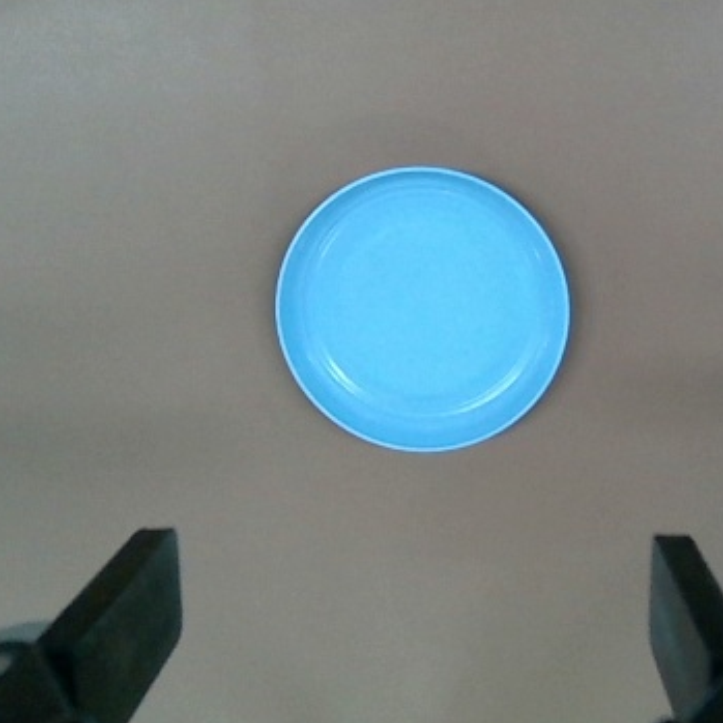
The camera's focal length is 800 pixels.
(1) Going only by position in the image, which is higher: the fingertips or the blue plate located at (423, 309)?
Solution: The blue plate located at (423, 309).
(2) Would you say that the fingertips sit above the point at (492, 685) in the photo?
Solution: Yes.
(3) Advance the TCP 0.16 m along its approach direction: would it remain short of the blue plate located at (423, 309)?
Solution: Yes.
